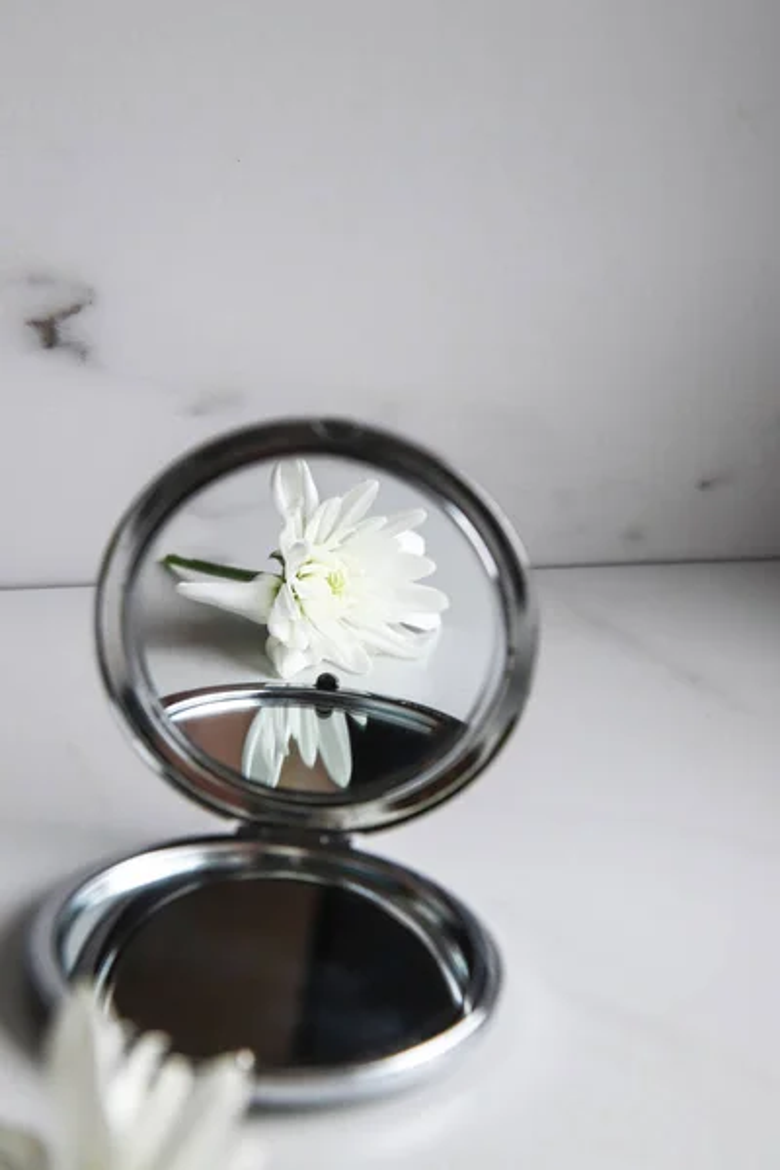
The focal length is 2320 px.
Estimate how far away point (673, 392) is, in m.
0.514
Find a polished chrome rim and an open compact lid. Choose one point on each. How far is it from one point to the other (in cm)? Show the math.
Polished chrome rim: pixel (221, 857), depth ≈ 34.6 cm
Open compact lid: pixel (305, 741), depth ≈ 36.9 cm
Offset across the image ≈ 1.9 cm
Depth offset = 36.9 - 34.6 = 2.3 cm
Total distance = √(offset across the image² + depth offset²) = √(1.9² + 2.3²) = 3.0 cm
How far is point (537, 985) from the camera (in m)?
0.332
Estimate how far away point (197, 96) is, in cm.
44.0
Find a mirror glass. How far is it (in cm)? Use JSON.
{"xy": [316, 623], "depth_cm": 40.5}
